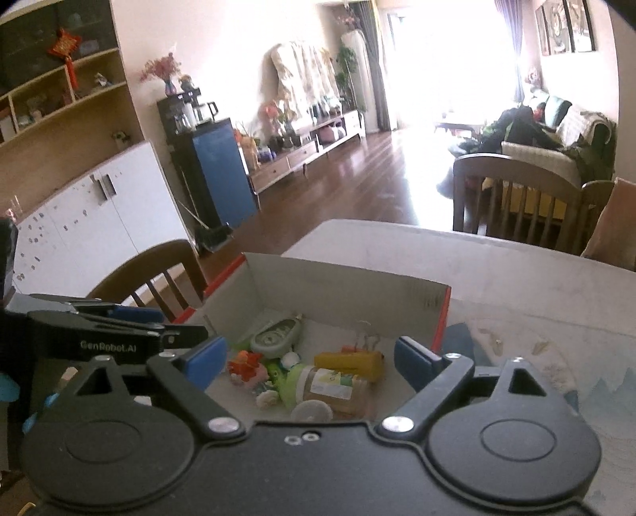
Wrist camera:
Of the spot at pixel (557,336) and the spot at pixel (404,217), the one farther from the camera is the spot at pixel (404,217).
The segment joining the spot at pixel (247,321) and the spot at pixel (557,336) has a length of 0.46 m.
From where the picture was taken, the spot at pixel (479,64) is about 3.01 m away.
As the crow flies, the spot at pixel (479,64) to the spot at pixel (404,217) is 3.27 m.
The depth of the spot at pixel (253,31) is 2.33 m.
